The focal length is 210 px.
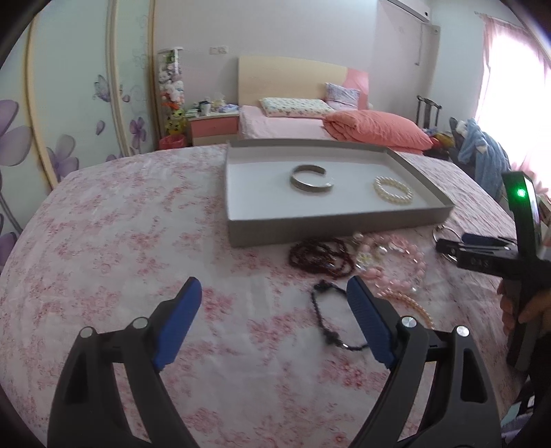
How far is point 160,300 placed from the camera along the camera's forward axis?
0.150 m

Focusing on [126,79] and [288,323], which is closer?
[288,323]

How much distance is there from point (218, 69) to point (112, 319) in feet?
7.355

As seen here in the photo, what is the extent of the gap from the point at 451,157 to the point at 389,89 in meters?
1.194

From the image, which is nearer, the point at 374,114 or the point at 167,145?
the point at 374,114

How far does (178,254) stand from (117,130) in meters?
1.461

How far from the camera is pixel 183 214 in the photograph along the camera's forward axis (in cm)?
23.2

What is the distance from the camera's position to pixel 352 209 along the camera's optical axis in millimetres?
256

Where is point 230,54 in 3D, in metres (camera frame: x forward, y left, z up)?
(1.545, 0.434, 1.663)

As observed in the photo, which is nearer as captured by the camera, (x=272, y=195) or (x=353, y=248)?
(x=353, y=248)

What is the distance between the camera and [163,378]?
103 mm

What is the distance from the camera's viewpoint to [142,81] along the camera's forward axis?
4.149 ft

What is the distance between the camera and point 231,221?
17.8 centimetres

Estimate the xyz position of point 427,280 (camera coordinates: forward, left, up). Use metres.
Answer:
(0.178, -0.163, -0.060)

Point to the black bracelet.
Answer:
[327, 317]

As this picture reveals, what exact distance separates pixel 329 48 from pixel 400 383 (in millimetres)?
2568

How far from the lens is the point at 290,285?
0.569ft

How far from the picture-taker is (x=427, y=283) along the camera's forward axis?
0.574 feet
